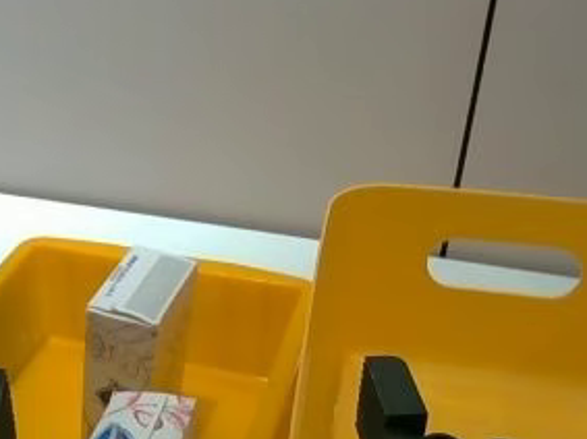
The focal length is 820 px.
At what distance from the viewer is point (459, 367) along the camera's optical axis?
0.511 meters

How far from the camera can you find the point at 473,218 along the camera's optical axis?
45.5 centimetres

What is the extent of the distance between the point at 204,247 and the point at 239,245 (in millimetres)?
27

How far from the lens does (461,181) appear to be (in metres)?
0.598

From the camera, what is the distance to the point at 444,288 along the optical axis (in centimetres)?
49.0

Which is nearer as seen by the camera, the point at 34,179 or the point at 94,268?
the point at 94,268

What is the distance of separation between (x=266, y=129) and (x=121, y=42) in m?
0.121

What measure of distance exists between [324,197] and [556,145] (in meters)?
0.161

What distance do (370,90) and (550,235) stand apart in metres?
0.170

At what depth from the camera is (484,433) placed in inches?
18.42

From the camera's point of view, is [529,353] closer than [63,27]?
Yes

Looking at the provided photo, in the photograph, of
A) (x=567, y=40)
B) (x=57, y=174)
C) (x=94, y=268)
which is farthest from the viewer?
(x=57, y=174)

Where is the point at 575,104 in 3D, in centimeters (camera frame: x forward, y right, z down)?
(55.3, 17.3, -7.0)

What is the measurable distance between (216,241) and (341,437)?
0.226 metres

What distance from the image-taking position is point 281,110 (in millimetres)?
593

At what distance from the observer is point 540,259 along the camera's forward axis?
62.9 centimetres

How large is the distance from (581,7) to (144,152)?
30.9 centimetres

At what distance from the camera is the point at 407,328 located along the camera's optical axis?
1.648 ft

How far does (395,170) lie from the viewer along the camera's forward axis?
60.8cm

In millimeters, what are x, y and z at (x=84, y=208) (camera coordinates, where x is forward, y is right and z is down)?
(662, -173, -10)

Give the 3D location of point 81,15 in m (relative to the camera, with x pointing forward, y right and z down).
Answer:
(0.575, -0.150, -0.145)

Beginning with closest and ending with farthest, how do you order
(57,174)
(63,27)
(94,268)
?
(94,268) < (63,27) < (57,174)

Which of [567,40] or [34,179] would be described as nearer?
[567,40]
